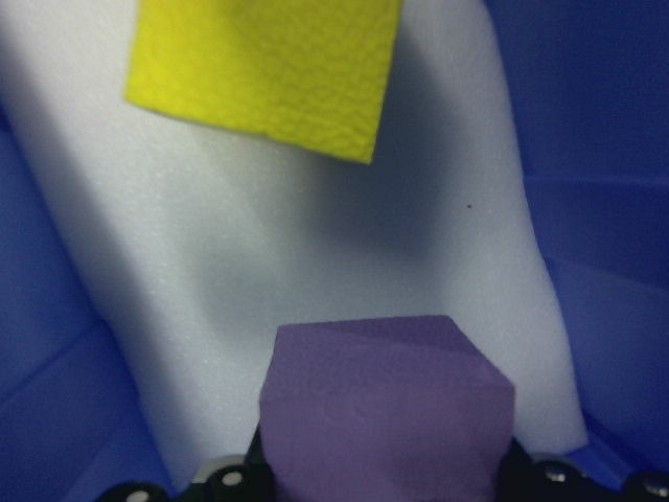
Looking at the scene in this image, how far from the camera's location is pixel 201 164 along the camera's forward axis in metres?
0.181

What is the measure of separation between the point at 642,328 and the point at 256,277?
13.5 cm

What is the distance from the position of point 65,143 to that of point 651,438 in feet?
0.773

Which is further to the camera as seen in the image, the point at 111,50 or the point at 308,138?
the point at 111,50

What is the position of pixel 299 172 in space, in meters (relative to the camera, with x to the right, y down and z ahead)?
(-0.015, -0.030, 0.184)

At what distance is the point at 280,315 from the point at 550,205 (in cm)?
11.2

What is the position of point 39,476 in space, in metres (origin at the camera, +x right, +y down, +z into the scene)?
(-0.084, 0.063, 0.135)

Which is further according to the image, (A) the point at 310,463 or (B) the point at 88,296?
(B) the point at 88,296

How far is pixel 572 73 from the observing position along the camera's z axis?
0.491 feet

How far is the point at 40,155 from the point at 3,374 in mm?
82

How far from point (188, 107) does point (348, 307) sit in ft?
0.354

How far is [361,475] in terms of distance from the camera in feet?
0.391

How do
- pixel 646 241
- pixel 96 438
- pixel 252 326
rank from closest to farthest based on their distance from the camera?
1. pixel 646 241
2. pixel 96 438
3. pixel 252 326

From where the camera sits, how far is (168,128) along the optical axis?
17.9 centimetres

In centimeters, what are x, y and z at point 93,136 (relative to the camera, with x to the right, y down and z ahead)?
(-8.9, -4.2, 17.5)

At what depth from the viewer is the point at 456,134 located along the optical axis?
0.611 feet

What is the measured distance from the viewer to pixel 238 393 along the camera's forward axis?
19.7cm

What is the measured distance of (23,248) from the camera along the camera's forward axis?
158mm

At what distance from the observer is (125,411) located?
185 millimetres

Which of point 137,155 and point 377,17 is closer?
point 377,17

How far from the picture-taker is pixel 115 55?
0.558ft

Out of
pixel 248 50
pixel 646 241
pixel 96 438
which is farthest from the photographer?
pixel 96 438

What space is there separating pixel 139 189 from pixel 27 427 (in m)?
0.086
